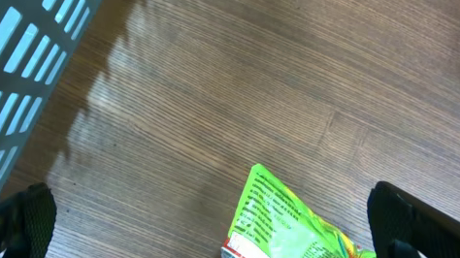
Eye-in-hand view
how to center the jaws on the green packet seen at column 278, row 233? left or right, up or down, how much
right: 5.2 centimeters, down: 14.0 centimeters
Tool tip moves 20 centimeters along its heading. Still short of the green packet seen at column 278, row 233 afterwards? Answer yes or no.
no
